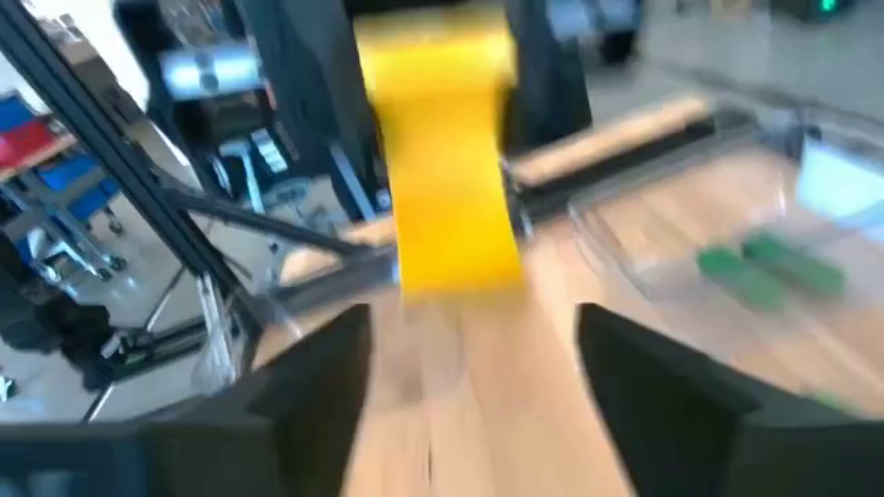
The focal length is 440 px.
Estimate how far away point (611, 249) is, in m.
0.500
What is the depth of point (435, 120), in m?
0.106
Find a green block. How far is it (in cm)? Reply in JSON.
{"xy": [760, 291], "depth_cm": 38.3}
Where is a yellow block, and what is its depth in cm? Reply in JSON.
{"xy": [437, 57], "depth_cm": 10.4}
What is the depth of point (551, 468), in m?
0.331
